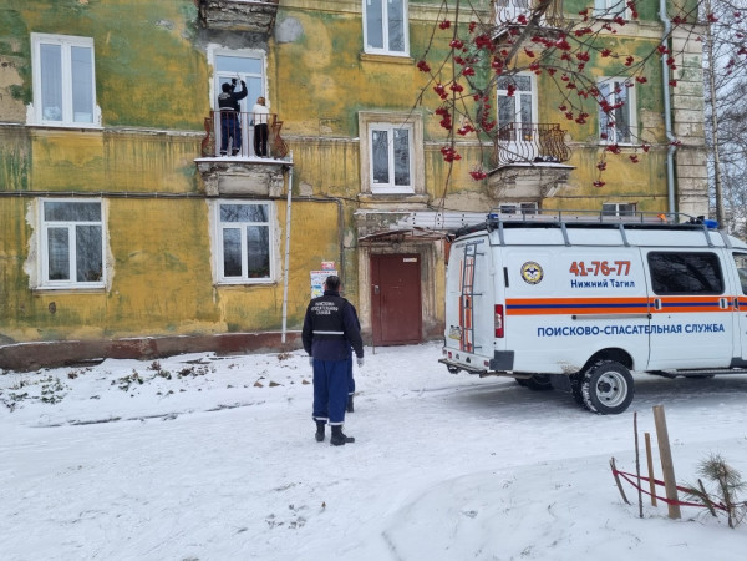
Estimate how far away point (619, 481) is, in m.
3.81
